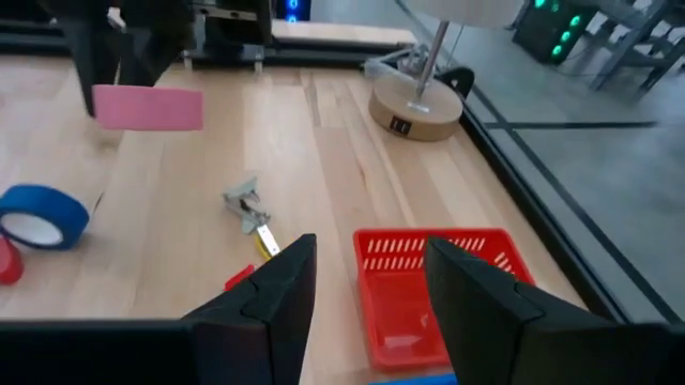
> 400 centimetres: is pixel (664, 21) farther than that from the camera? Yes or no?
no
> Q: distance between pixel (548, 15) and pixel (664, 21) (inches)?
~30.8 inches
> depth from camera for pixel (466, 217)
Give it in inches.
~16.3 inches
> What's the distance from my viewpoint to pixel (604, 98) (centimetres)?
~271.5 centimetres
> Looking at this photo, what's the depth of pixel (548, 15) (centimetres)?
~299.6 centimetres
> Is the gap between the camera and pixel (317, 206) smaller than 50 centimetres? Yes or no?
yes
